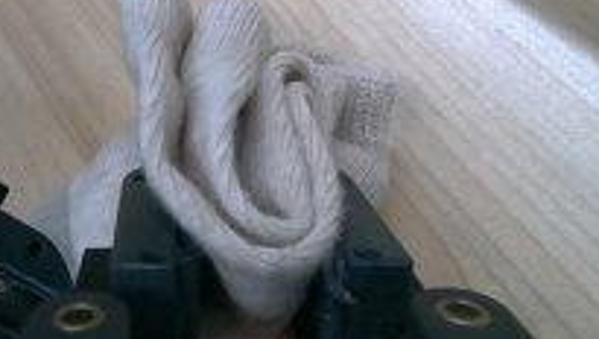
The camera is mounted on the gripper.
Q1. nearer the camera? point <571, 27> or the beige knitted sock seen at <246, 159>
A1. beige knitted sock seen at <246, 159>

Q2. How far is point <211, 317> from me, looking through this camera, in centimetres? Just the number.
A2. 8.4

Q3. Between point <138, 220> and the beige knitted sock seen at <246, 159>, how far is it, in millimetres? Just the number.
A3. 16

